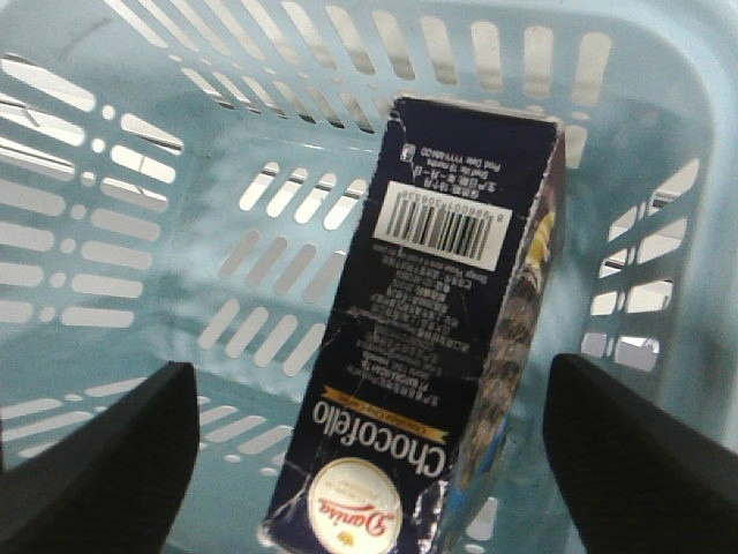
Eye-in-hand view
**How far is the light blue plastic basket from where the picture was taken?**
34.1 cm

